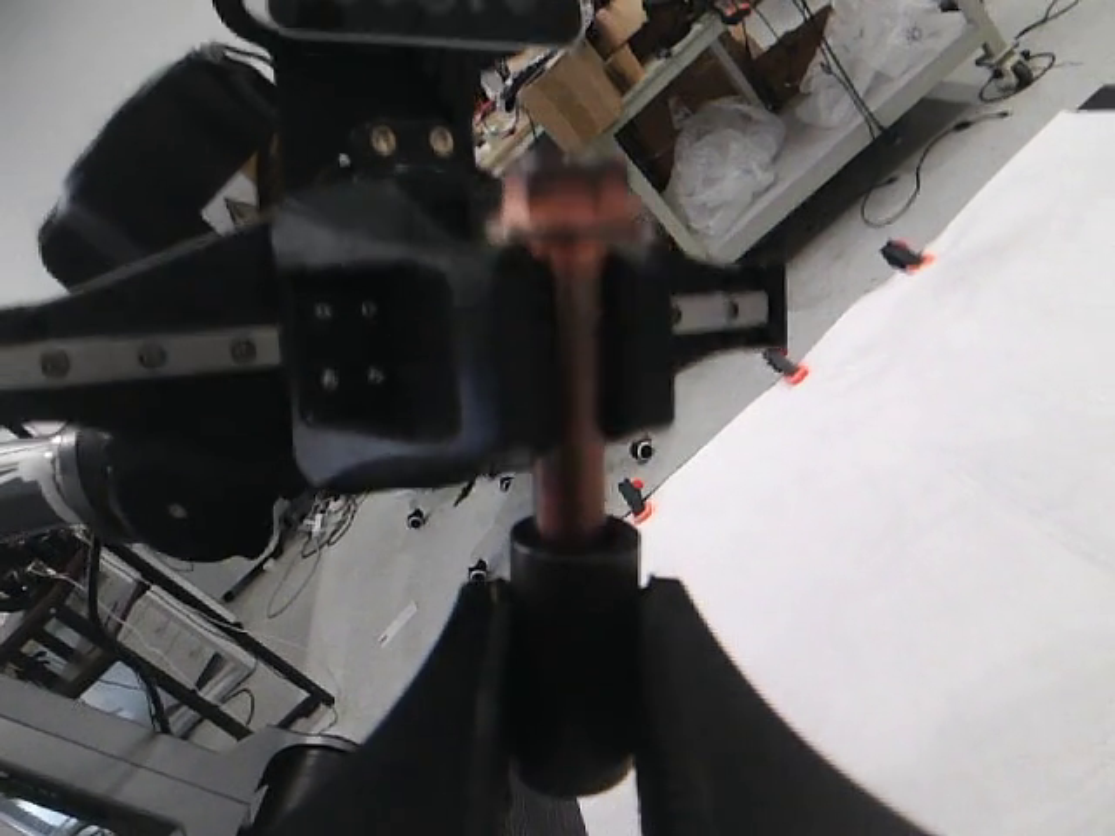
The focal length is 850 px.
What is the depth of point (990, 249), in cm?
64.0
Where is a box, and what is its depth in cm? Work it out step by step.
Pixel: (570, 100)
Opposite edges: (549, 68), (602, 131)
Span in pixels = √((602 - 549)² + (131 - 68)²) = 82 px
True span ≈ 22.3 cm
Depth = focal length × true span / span in pixels = 850 × 22.3 / 82 = 231.2 cm
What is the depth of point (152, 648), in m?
3.242
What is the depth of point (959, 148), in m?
2.511
